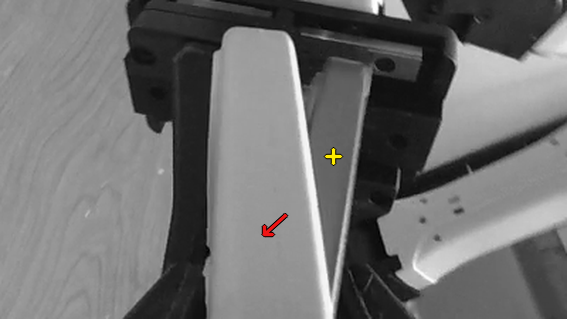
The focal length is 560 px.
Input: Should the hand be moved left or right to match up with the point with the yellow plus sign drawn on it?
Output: Right.
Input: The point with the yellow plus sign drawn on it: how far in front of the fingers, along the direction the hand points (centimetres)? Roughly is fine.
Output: 4 cm.
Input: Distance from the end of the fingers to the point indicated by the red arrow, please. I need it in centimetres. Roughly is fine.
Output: 3 cm.
